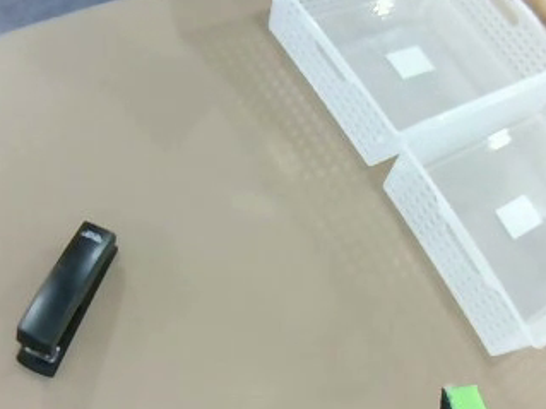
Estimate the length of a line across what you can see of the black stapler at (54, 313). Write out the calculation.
Physical size: about 12.0 cm
Opposite edges: (27, 366), (99, 226)
Size in pixels = sqrt((99 - 27)^2 + (366 - 226)^2) = 157 px
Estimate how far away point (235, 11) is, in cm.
64.0
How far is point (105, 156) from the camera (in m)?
0.544
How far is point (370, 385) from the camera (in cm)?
49.8
